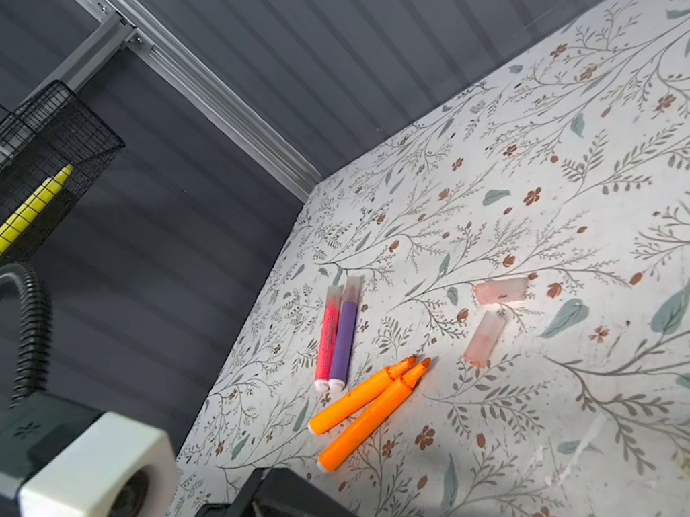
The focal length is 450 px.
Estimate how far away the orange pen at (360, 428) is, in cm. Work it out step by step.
Real size ≈ 11.7 cm
Opposite edges: (322, 467), (429, 360)
Size in the image = √((429 - 322)² + (467 - 360)²) = 151 px
Depth = focal length · real size / size in the image = 450 · 11.7 / 151 = 34.9 cm
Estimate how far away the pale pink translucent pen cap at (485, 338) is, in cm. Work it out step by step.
Real size ≈ 4.0 cm
Opposite edges: (473, 365), (500, 310)
Size in the image = √((500 - 473)² + (365 - 310)²) = 61 px
Depth = focal length · real size / size in the image = 450 · 4.0 / 61 = 29.5 cm
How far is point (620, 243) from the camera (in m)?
0.285
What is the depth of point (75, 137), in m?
0.626
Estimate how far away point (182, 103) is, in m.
0.759
